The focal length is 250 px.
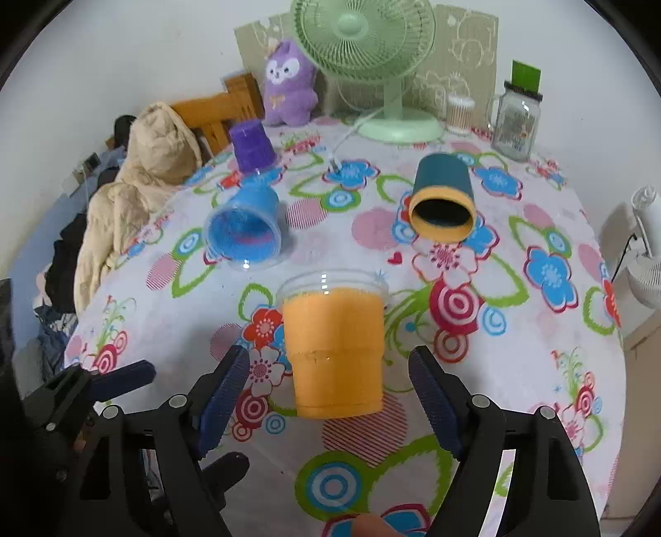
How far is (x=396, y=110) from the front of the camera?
38.0 centimetres

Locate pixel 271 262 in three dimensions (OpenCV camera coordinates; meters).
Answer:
(-0.058, -0.020, 0.255)

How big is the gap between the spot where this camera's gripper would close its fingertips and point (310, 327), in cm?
1.7

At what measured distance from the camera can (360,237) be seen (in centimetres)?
25.6

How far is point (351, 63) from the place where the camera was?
0.267 meters

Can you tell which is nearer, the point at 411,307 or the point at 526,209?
the point at 411,307

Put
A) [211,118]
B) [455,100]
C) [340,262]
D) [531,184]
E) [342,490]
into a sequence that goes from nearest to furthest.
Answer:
1. [342,490]
2. [340,262]
3. [531,184]
4. [455,100]
5. [211,118]

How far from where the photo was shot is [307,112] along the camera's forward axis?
1.520 ft

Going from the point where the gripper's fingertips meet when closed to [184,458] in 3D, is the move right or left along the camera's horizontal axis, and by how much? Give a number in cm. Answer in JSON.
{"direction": "left", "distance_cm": 3.9}

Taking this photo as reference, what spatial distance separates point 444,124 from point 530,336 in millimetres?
456

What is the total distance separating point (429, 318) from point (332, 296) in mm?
103

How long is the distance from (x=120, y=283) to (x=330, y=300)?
34.3 centimetres

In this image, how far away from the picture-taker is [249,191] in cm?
23.9

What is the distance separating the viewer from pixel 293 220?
28.8 centimetres

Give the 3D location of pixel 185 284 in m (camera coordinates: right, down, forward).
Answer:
(-0.163, 0.003, 0.258)

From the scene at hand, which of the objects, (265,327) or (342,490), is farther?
(265,327)

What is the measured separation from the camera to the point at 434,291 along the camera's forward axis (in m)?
0.209

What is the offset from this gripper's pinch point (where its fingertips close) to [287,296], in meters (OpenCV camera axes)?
(-0.025, -0.028, 0.018)

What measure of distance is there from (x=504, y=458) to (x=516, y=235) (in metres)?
0.232

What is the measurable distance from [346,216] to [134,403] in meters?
0.309

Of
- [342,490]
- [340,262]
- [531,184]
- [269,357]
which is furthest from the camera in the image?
[531,184]

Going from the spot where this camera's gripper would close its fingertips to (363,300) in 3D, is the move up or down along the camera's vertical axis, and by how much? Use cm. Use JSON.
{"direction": "up", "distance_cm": 2.6}

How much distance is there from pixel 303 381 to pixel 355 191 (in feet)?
0.800

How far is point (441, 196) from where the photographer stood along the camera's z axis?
0.662 feet

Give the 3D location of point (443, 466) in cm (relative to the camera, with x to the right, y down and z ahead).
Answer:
(8.0, 12.7, 12.8)

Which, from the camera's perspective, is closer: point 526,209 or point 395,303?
point 395,303

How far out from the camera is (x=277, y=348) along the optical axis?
0.201 metres
